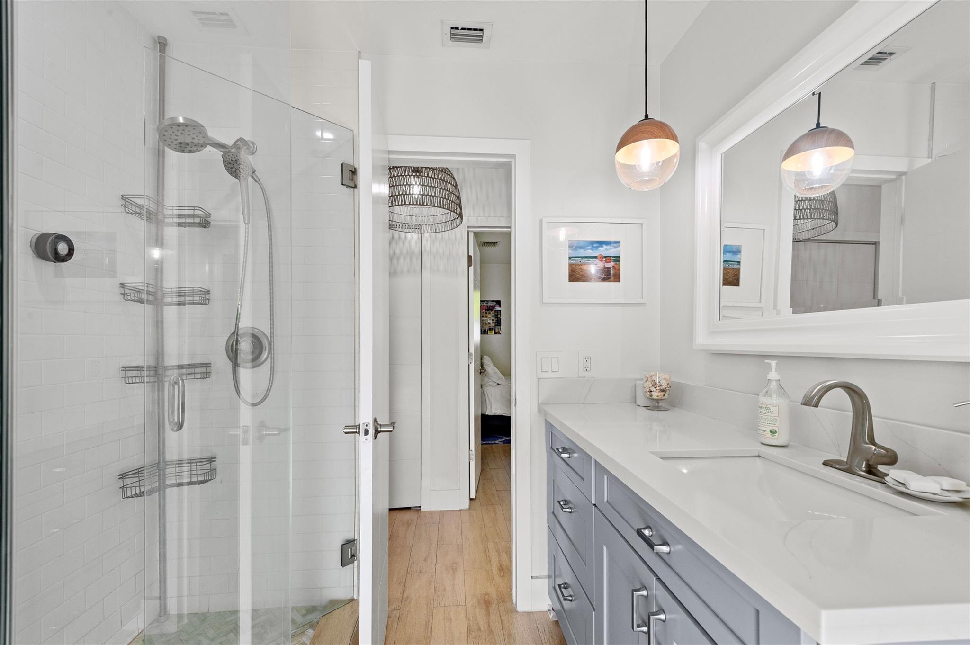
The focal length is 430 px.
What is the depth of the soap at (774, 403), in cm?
116.8
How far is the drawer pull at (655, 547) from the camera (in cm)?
87.5
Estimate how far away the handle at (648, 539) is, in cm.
87.5
